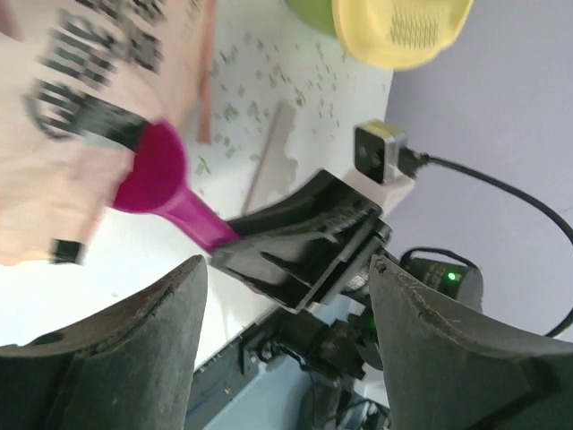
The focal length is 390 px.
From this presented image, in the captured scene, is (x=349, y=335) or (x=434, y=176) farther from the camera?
(x=434, y=176)

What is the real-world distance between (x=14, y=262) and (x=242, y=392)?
0.48 metres

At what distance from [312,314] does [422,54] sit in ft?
1.27

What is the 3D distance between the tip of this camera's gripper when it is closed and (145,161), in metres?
0.12

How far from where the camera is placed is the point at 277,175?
430 millimetres

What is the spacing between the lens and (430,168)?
690 mm

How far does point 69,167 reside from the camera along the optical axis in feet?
0.64

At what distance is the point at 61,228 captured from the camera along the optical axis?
199mm

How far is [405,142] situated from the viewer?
0.29 m

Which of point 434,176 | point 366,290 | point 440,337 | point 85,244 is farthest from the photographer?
point 434,176

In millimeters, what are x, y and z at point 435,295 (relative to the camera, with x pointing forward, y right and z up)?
(100, 39, -21)

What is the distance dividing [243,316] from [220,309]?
0.06 m

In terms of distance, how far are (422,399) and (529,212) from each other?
2.101 feet

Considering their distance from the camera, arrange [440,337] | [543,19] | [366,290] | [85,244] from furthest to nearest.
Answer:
[543,19]
[366,290]
[85,244]
[440,337]

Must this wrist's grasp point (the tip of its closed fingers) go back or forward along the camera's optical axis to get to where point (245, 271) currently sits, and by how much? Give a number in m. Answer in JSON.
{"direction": "forward", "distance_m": 0.114}

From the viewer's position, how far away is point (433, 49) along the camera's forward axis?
42.5 cm

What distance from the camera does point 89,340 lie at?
0.07 metres

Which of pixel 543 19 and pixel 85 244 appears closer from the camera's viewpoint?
pixel 85 244

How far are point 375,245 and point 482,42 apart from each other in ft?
1.45

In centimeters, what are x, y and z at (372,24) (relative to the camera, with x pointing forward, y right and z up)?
(30.5, 6.9, 15.2)

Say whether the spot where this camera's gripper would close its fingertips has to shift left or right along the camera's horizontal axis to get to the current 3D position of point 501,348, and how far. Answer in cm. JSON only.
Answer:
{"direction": "right", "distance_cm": 3.3}

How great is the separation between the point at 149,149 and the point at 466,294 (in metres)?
0.25

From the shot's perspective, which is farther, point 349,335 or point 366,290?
point 349,335

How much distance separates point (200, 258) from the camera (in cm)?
14.0

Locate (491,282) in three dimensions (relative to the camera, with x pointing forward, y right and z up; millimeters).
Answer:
(703, 381, -125)

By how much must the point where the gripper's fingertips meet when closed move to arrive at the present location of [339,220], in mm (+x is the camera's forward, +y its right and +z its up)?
(125, 37, 14)

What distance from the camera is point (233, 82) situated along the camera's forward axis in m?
0.34
